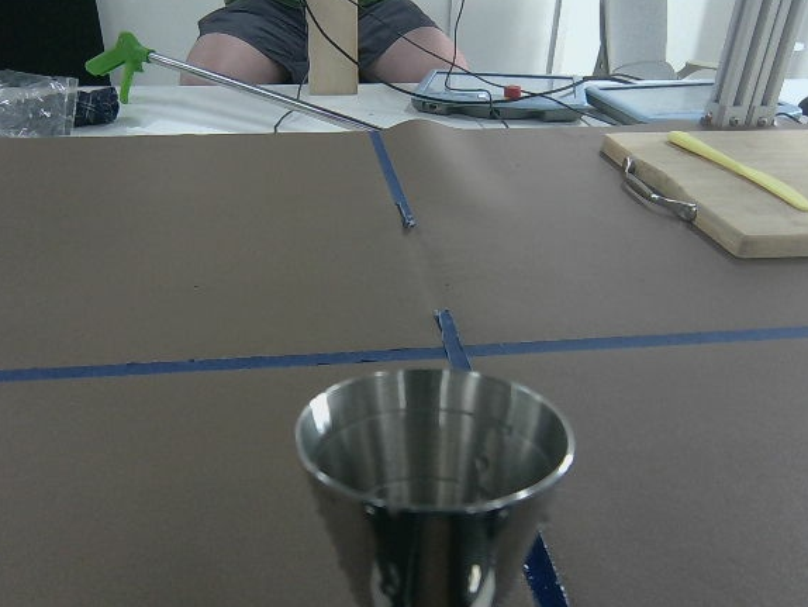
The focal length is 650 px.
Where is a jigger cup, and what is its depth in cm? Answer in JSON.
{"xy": [435, 465], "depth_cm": 18.8}
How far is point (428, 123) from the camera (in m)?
0.694
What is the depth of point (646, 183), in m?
0.550
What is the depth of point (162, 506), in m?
0.252
